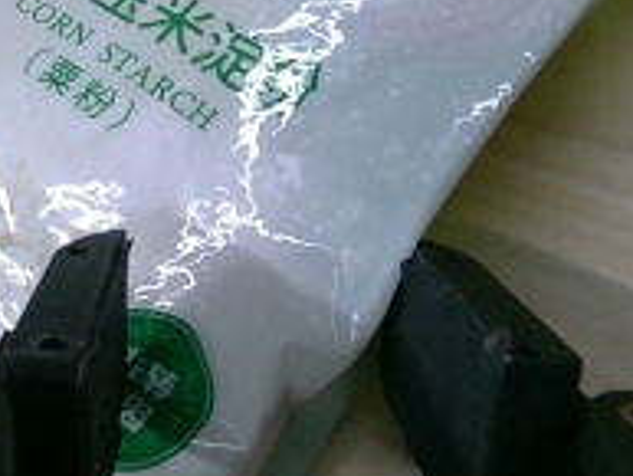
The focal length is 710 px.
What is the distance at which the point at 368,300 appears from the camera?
90 millimetres

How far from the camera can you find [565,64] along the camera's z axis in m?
0.134

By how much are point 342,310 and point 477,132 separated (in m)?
0.028

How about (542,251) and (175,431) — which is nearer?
(175,431)

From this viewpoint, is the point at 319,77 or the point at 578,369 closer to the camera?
the point at 578,369

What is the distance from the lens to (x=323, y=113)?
9.6cm

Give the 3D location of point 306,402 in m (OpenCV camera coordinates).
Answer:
(-0.002, 0.021, 0.091)

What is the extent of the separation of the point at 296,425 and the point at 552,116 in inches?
2.87

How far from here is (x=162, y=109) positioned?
0.099m

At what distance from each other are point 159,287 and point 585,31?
0.296 ft

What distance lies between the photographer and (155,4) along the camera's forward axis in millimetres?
108

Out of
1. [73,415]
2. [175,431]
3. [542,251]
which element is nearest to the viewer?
[73,415]

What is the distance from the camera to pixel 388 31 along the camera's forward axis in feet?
0.324

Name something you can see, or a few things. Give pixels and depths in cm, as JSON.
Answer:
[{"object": "bag", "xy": [149, 139], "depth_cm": 9.8}]

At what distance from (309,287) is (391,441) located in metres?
0.043

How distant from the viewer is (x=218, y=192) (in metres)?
0.095

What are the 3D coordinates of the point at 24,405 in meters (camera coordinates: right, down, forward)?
(-0.028, 0.016, 0.064)

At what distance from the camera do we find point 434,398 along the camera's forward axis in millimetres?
84
